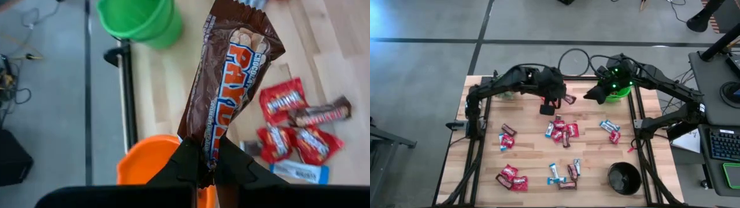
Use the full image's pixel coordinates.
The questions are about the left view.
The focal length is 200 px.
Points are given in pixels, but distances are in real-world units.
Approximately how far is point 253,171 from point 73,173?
6.554 ft

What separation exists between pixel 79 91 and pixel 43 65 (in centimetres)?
68.1

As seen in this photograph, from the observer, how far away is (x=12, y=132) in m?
2.16

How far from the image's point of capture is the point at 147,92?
0.51 m

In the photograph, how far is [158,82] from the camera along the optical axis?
50.3 centimetres

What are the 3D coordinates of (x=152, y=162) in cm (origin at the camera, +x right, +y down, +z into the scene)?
(-6.1, 11.3, 38.4)

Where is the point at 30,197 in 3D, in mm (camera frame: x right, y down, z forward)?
(-1449, 876, 1874)

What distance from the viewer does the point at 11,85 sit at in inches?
89.60

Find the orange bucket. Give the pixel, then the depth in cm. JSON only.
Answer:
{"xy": [142, 165], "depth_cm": 36.8}

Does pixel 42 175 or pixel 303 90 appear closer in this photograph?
pixel 303 90

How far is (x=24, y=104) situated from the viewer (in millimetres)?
2152

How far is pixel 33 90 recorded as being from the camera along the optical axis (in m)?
2.13

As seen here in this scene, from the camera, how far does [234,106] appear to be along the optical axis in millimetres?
86

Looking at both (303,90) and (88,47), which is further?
(88,47)

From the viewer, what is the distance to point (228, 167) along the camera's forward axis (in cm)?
6.9

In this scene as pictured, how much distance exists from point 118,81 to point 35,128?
3.631 ft

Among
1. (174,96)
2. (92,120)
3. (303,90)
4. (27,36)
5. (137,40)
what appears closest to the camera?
(303,90)

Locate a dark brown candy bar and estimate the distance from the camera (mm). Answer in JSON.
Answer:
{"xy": [226, 89], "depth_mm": 85}

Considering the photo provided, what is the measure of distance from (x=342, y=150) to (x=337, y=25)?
0.738 ft
